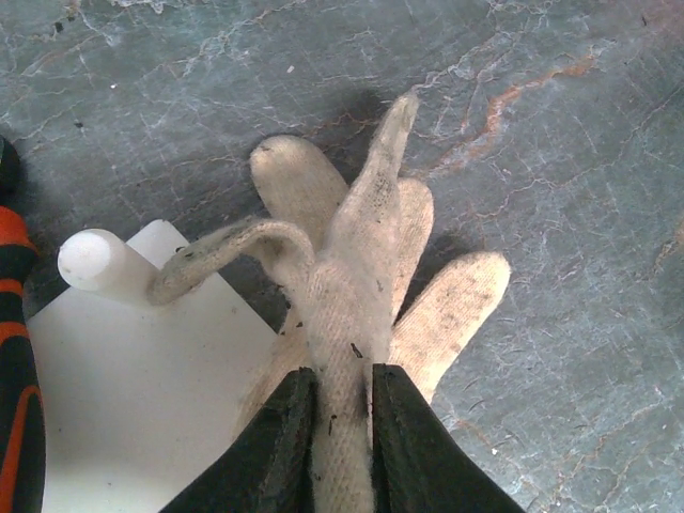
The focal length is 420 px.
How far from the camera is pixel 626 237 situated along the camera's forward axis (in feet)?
0.662

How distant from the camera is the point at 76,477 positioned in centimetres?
12.8

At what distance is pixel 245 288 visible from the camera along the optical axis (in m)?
0.162

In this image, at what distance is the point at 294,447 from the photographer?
69 millimetres

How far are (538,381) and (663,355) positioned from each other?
0.067 metres

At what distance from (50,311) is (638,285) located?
0.245m

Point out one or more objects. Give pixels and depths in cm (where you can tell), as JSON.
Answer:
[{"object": "white plate", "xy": [138, 406], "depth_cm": 13.6}, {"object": "glove", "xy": [370, 257]}]

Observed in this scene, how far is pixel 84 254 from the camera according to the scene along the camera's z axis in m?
0.087

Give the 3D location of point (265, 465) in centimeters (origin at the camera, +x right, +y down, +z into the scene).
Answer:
(-1.2, 3.0, 6.0)

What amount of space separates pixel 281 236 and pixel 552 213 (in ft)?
0.454

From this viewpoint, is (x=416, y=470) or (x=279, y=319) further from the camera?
(x=279, y=319)

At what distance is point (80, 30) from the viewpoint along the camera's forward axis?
0.575 feet

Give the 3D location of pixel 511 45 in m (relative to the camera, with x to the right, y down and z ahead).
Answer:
(0.085, -0.113, 0.216)

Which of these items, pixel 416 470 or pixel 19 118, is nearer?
pixel 416 470

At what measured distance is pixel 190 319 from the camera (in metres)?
0.145

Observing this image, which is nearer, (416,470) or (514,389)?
(416,470)

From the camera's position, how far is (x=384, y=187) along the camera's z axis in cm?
16.2

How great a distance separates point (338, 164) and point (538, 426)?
14.0cm
